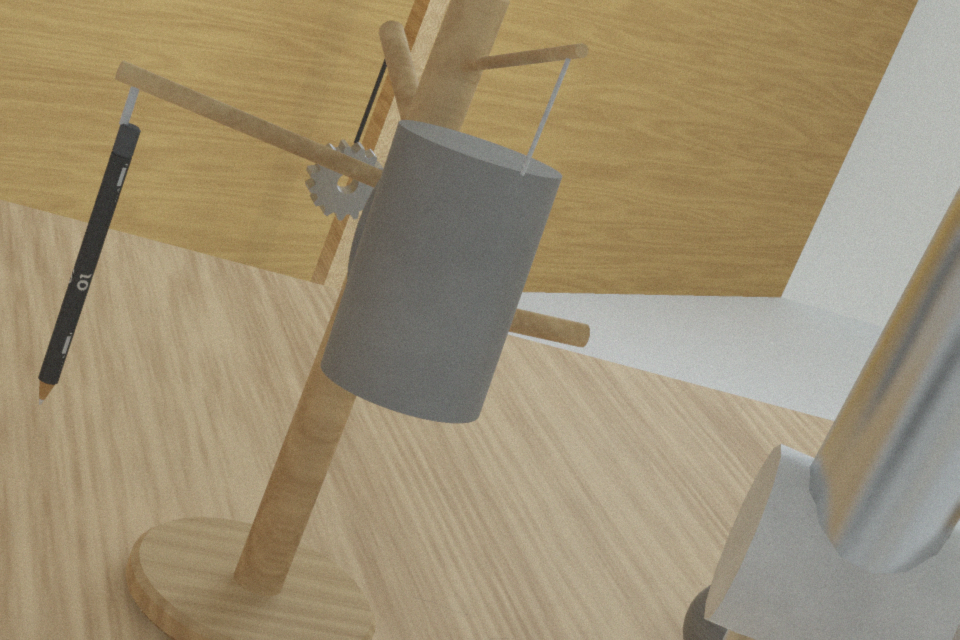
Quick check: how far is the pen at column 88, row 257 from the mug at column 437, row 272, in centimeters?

15.6 centimetres

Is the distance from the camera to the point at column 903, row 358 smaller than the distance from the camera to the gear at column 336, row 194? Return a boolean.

true

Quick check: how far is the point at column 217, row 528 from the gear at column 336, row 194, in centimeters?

16.9 centimetres

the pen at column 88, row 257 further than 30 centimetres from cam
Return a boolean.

true

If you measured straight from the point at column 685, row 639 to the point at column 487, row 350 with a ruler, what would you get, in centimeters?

30.5 centimetres

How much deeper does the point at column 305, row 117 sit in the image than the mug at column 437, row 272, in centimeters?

328.9 centimetres

